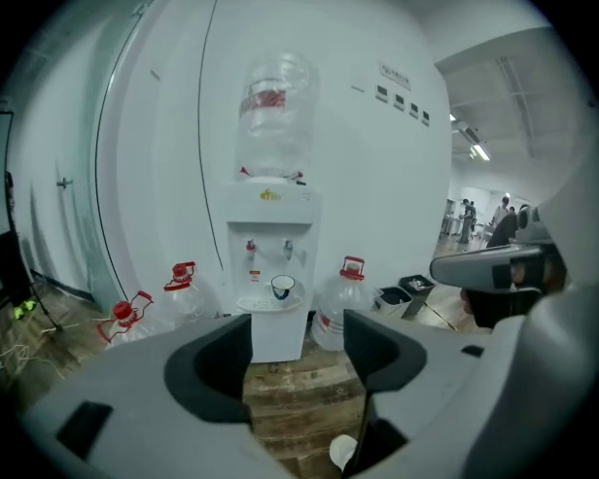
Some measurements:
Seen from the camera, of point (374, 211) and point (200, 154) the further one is point (374, 211).
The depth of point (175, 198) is 53 cm.
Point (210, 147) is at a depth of 50 cm.
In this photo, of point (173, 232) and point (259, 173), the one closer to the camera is point (259, 173).
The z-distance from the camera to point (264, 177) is 43 cm.
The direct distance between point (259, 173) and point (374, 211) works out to 64 cm.
